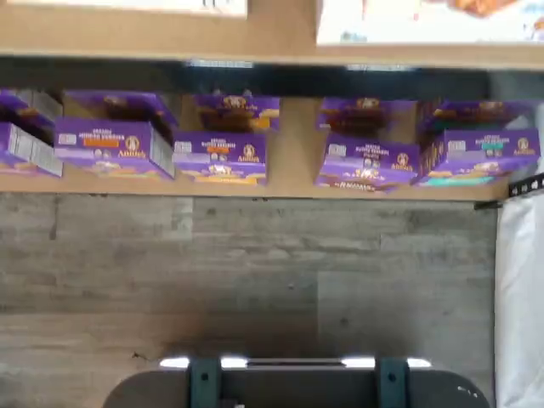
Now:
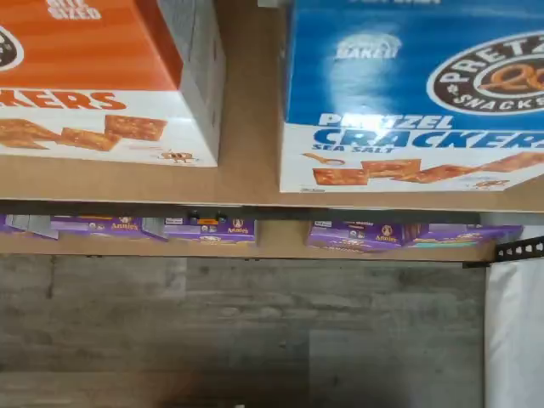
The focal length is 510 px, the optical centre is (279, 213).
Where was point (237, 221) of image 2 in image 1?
[248, 149]
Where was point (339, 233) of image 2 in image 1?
[354, 162]
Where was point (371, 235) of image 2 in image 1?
[387, 165]
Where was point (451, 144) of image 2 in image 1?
out of view
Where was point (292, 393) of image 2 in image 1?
[301, 334]
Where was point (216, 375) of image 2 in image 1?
[224, 316]
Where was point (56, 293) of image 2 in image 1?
[60, 234]
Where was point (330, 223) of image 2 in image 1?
[344, 151]
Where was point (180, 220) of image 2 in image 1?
[189, 146]
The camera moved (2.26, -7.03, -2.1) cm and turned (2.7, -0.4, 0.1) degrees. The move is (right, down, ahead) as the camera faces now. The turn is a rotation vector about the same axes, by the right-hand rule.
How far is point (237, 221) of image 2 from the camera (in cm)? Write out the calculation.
Match in image 1: (248, 149)
Lens distortion: small
With the camera's turn undone = (248, 149) rotated by (-2.7, 0.4, -0.1) degrees = (252, 173)
Disparity in y = 173 - 221 = -48 px
Pixels from centre = 173 - 213 = -40 px
Depth = (focal length × move down - pixels from centre × move ahead) / disparity = (510 × (-7.03) - (-40) × (-2.1)) / (-48) = (-3585.3 - 84) / (-48) = -3669.3 / (-48) = 76.4 cm
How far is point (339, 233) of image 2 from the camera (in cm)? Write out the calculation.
Match in image 1: (354, 162)
Lens distortion: small
With the camera's turn undone = (354, 162) rotated by (-2.7, 0.4, -0.1) degrees = (357, 186)
Disparity in y = 186 - 233 = -47 px
Pixels from centre = 186 - 213 = -27 px
Depth = (focal length × move down - pixels from centre × move ahead) / disparity = (510 × (-7.03) - (-27) × (-2.1)) / (-47) = (-3585.3 - 56.7) / (-47) = -3642 / (-47) = 77.5 cm
